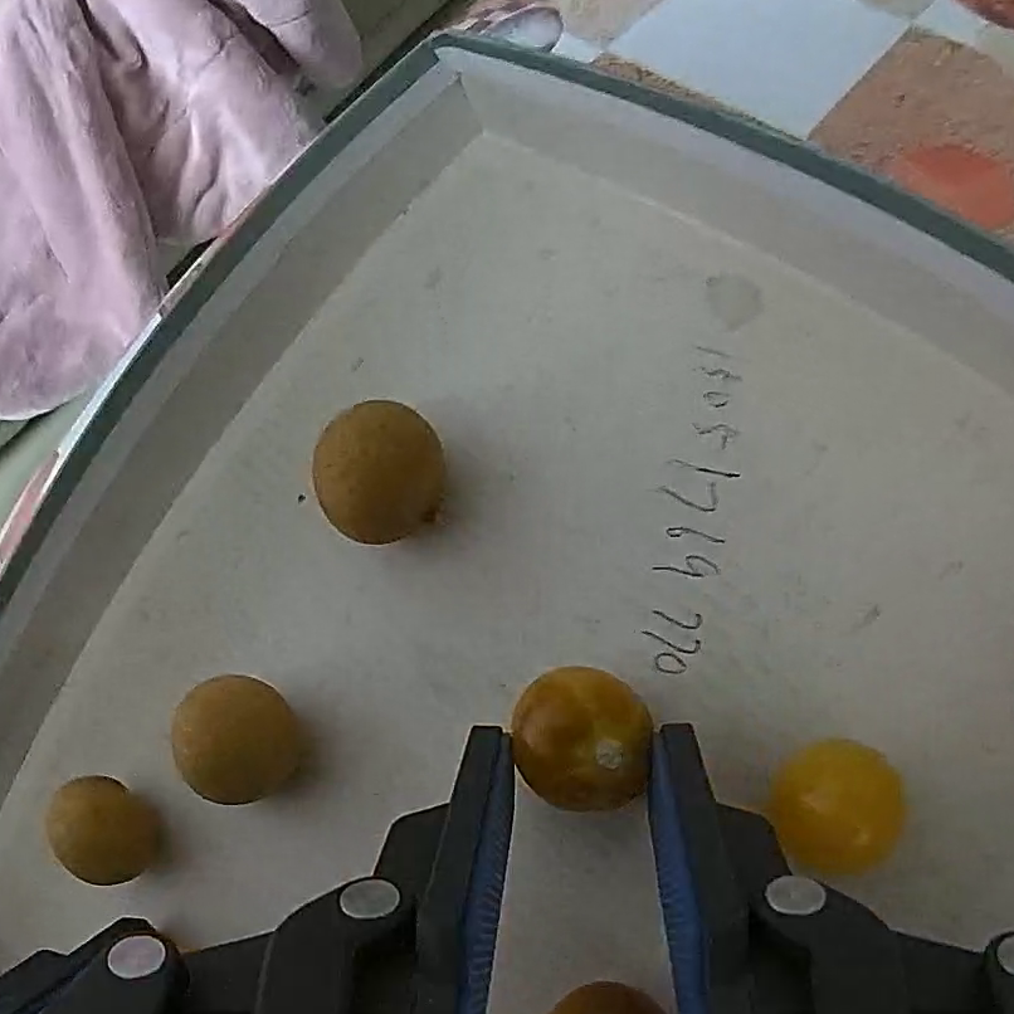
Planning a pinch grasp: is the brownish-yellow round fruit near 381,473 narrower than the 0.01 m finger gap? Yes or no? No
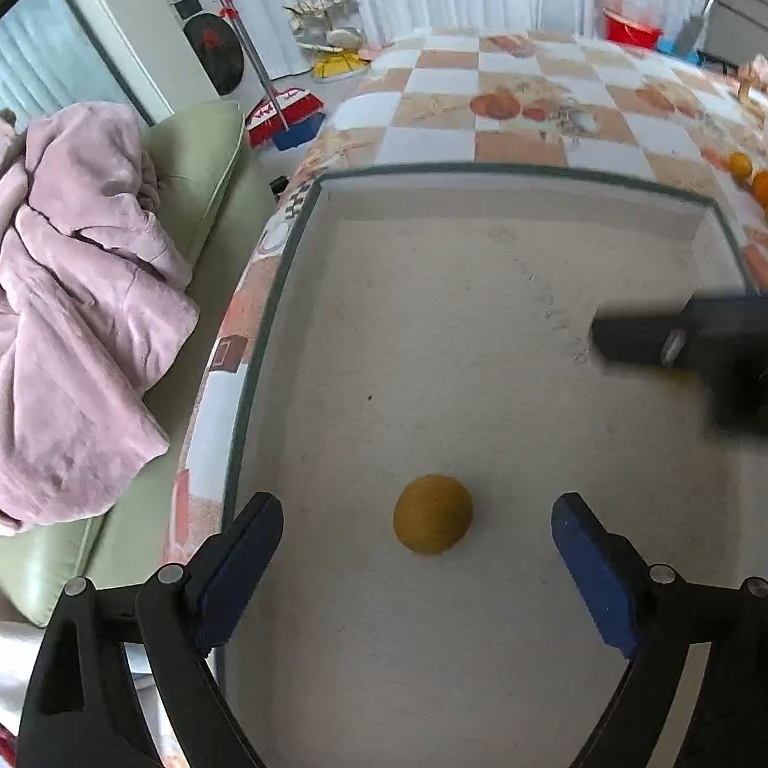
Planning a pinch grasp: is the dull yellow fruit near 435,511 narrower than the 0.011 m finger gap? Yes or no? No
